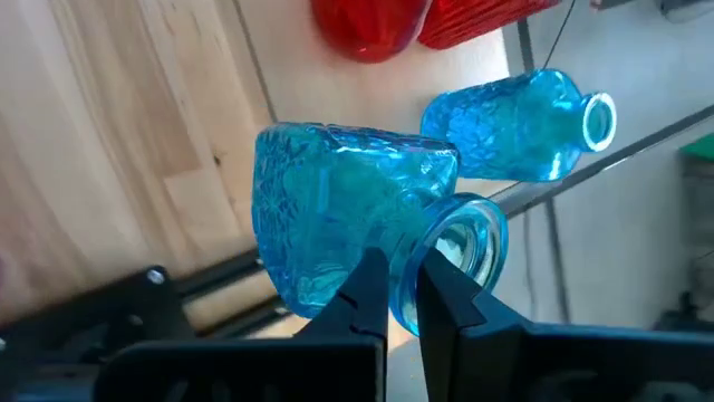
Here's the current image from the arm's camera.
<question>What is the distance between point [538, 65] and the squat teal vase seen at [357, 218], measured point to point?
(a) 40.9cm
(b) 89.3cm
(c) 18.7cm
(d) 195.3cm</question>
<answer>d</answer>
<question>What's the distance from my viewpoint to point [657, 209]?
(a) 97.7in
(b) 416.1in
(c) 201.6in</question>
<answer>a</answer>
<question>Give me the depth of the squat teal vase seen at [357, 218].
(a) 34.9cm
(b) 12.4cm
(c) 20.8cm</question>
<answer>b</answer>
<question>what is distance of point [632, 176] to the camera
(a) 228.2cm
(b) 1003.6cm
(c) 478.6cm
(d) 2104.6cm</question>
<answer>a</answer>
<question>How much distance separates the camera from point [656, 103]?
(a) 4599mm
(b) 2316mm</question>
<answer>b</answer>
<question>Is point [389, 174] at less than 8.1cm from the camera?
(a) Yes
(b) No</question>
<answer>b</answer>
